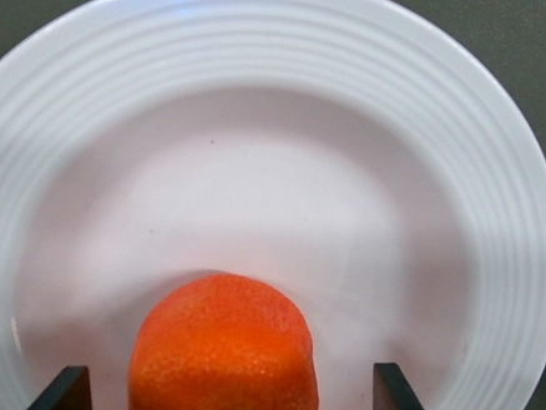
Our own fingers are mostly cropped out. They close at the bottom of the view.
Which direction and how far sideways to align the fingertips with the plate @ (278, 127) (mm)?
15 mm right
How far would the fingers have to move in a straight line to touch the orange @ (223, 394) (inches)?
1.3 in
